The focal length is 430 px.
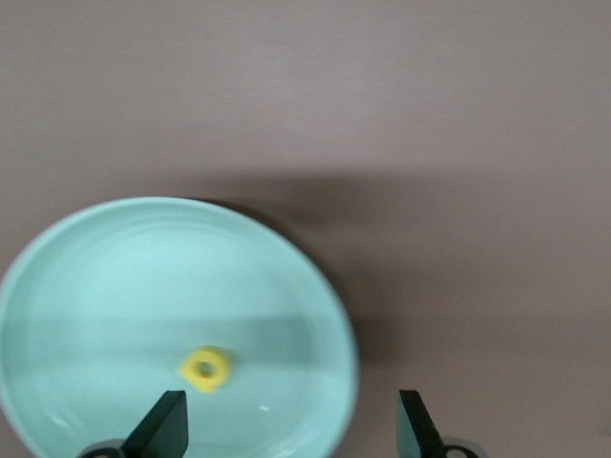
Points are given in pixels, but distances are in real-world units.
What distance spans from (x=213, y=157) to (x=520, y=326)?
20.4 centimetres

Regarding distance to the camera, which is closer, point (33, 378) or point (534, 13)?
point (534, 13)

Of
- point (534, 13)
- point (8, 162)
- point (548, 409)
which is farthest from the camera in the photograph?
point (548, 409)

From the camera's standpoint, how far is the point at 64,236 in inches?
8.82

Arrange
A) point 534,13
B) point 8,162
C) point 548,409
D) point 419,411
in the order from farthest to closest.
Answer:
point 548,409
point 8,162
point 534,13
point 419,411

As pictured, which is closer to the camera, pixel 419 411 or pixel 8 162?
pixel 419 411

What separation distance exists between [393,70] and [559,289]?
158 mm

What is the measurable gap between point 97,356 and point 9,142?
0.129 m

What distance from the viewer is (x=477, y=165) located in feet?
0.752

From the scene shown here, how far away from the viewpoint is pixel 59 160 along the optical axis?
0.235 metres

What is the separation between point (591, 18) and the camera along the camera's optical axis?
212 millimetres

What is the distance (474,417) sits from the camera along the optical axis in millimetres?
262

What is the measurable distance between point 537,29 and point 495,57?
0.025m

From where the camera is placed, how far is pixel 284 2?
0.706ft

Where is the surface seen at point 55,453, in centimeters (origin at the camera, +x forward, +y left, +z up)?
(24.7, 14.6, -13.1)

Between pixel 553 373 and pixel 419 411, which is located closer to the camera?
pixel 419 411

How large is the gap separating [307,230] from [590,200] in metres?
0.159

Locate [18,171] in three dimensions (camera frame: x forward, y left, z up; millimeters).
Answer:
(237, 157, 31)

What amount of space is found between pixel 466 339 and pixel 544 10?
0.599 feet

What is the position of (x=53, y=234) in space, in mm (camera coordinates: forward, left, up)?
(221, 129, -3)

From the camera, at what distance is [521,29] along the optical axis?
0.703 feet

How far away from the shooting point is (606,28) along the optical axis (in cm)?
21.3

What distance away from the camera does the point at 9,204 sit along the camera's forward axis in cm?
24.1
